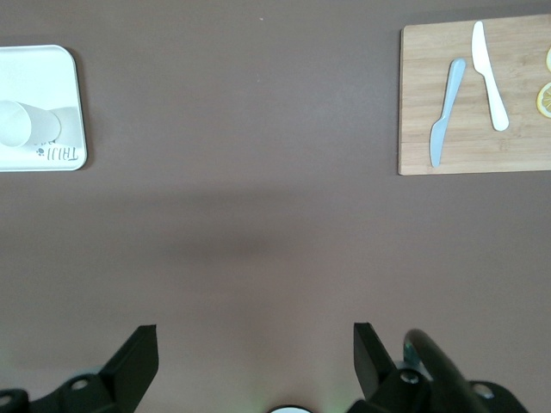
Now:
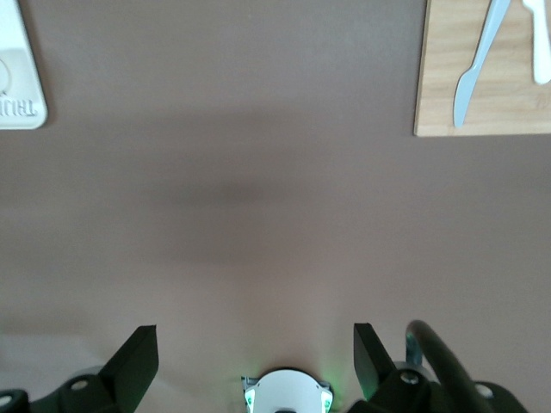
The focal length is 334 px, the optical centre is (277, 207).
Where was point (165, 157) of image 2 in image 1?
[183, 195]
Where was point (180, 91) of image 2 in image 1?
[199, 139]
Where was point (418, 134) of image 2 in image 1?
[402, 173]
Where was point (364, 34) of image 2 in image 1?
[351, 93]
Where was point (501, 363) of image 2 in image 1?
hidden
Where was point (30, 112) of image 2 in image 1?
[72, 157]
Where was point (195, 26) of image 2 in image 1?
[214, 88]
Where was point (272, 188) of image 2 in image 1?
[276, 222]
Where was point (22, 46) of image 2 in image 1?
[75, 105]
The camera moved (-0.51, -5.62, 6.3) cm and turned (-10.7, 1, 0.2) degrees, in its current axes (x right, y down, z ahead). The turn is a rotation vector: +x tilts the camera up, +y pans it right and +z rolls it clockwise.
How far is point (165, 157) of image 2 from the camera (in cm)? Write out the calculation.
Same point in image 1: (183, 195)
Lens distortion: small
Without the rotation = (183, 195) rotated by (10.7, -1, -0.2) degrees = (174, 131)
Parallax in y = 131 - 157 = -26 px
Pixels from centre = 131 - 207 = -76 px
Depth = (focal length × move down - pixels from centre × move ahead) / parallax = (334 × (-5.62) - (-76) × 6.3) / (-26) = (-1877.08 - (-478.8)) / (-26) = -1398.28 / (-26) = 53.8 cm
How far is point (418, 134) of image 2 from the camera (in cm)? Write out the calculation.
Same point in image 1: (402, 173)
Lens distortion: small
Without the rotation = (402, 173) rotated by (10.7, -1, -0.2) degrees = (400, 108)
Parallax in y = 108 - 134 = -26 px
Pixels from centre = 108 - 207 = -99 px
Depth = (focal length × move down - pixels from centre × move ahead) / parallax = (334 × (-5.62) - (-99) × 6.3) / (-26) = (-1877.08 - (-623.7)) / (-26) = -1253.38 / (-26) = 48.2 cm
